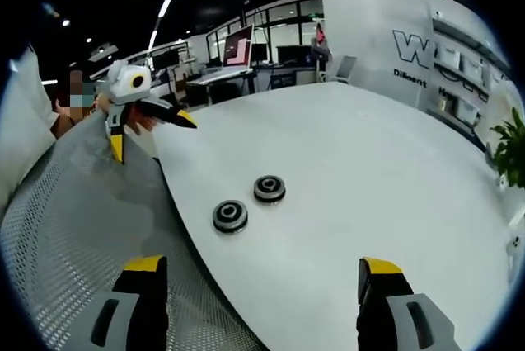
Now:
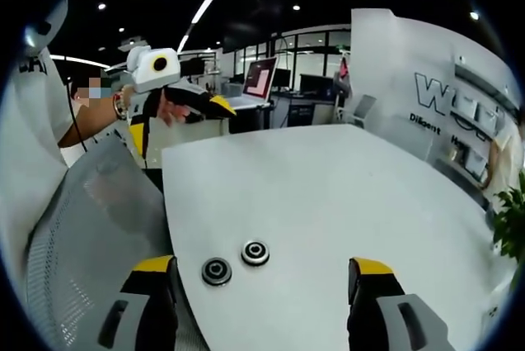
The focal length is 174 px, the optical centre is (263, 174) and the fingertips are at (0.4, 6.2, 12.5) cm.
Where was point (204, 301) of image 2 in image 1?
[219, 254]
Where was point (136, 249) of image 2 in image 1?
[134, 215]
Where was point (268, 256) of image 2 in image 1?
[284, 190]
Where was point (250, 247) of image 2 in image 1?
[263, 182]
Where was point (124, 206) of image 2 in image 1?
[118, 178]
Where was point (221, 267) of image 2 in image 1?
[234, 209]
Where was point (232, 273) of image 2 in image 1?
[247, 214]
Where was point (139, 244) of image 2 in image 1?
[138, 211]
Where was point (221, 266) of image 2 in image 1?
[234, 207]
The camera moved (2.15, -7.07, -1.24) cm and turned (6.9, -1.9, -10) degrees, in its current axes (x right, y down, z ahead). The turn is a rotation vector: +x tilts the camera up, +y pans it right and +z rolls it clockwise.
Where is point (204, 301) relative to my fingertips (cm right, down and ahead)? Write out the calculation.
Same point in image 1: (219, 254)
Lens distortion: too large to triangulate
Estimated depth ~ 18.1 cm
Right of the camera ~ -8.0 cm
Down from the camera ~ 17.3 cm
Offset = (right, down, depth) - fingertips = (-8.0, 17.3, 18.1) - (0.4, 6.2, 12.5) = (-8.4, 11.1, 5.6) cm
Would the fingertips close on that exact spot? no
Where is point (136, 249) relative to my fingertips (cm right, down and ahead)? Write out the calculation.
Same point in image 1: (134, 215)
Lens distortion: too large to triangulate
Estimated depth ~ 19.7 cm
Right of the camera ~ -19.5 cm
Down from the camera ~ 11.4 cm
Offset = (right, down, depth) - fingertips = (-19.5, 11.4, 19.7) - (0.4, 6.2, 12.5) = (-19.9, 5.2, 7.2) cm
Would the fingertips close on that exact spot? no
